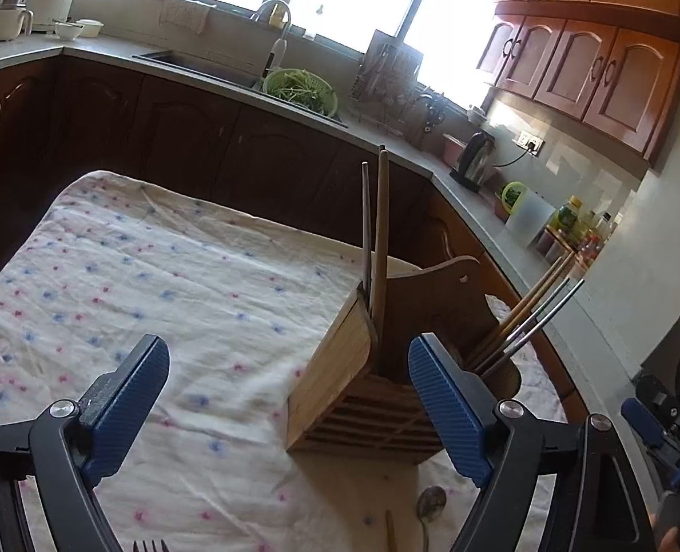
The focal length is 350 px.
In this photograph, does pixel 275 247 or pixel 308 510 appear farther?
pixel 275 247

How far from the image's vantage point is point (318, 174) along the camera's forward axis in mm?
1193

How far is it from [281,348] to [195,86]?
969mm

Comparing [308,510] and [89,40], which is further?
[89,40]

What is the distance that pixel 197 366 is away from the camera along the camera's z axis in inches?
11.11

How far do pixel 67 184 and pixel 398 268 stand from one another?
1.279 metres

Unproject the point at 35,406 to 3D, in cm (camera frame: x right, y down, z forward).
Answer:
(-21.3, 10.4, 17.1)

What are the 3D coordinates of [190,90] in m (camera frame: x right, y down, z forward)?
(-0.464, -0.590, 0.939)

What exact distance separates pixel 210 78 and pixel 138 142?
33.9 cm

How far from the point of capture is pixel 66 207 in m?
0.329

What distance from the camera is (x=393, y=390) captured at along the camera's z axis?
218mm

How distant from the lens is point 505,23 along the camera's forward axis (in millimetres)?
1289

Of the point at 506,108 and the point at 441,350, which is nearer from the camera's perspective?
the point at 441,350

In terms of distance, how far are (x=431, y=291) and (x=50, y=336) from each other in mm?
309

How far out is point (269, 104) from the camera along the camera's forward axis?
3.318ft

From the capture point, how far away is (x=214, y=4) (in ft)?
4.151

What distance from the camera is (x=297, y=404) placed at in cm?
28.2
